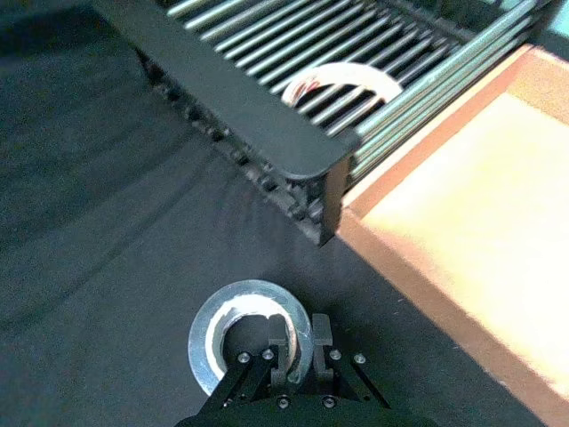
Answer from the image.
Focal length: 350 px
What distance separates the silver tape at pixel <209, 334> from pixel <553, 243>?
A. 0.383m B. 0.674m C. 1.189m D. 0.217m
D
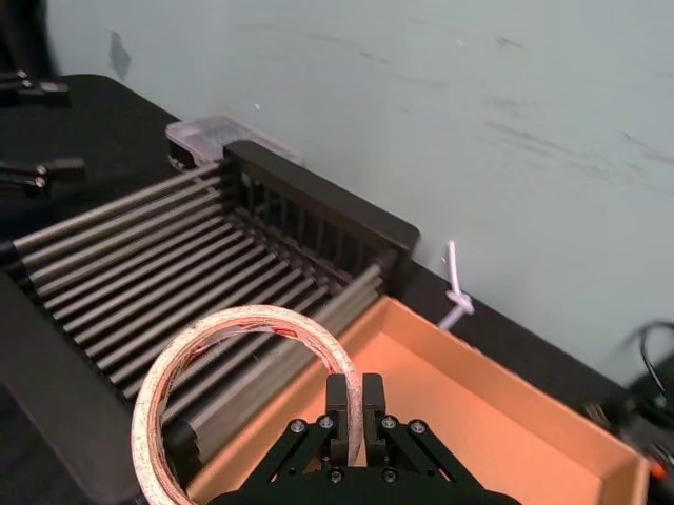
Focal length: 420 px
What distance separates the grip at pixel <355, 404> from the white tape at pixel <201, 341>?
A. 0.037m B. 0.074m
B
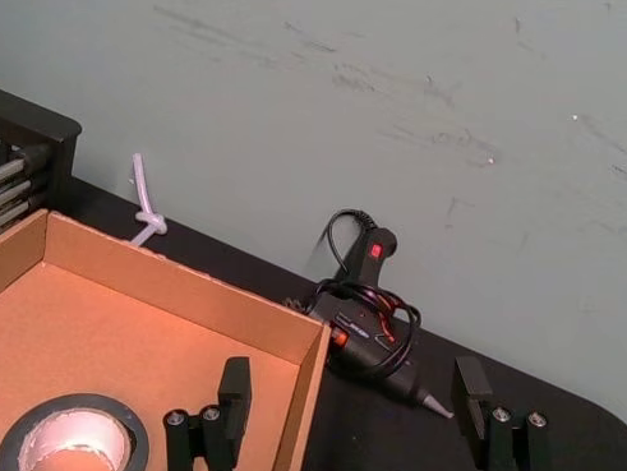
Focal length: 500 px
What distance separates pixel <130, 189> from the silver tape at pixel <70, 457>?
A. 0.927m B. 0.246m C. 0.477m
B
